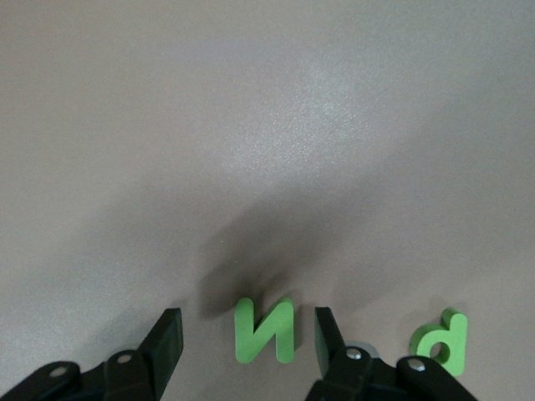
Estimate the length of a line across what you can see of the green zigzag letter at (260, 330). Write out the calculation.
True span ≈ 2.9 cm
Opposite edges: (235, 330), (293, 330)
Apparent span = 293 - 235 = 58 px
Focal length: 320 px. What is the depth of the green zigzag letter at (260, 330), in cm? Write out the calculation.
Depth = focal length × true span / apparent span = 320 × 2.9 / 58 = 16.0 cm
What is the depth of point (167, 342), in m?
0.133
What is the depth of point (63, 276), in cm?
16.6
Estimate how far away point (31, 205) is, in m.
0.164
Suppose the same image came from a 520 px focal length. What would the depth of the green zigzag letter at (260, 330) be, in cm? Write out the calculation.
Depth = focal length × true span / apparent span = 520 × 2.9 / 58 = 26.0 cm
